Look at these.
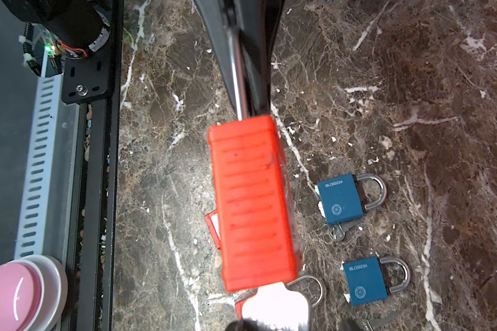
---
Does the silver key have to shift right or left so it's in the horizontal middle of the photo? Left
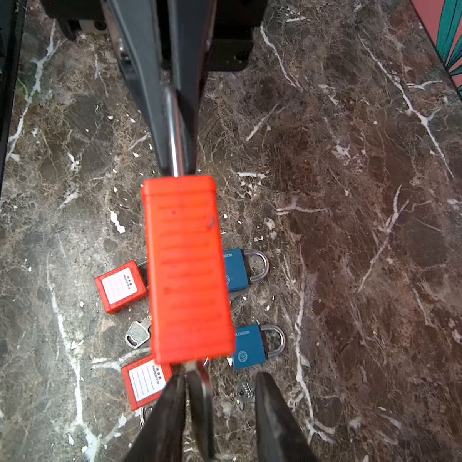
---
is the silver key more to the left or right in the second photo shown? Left
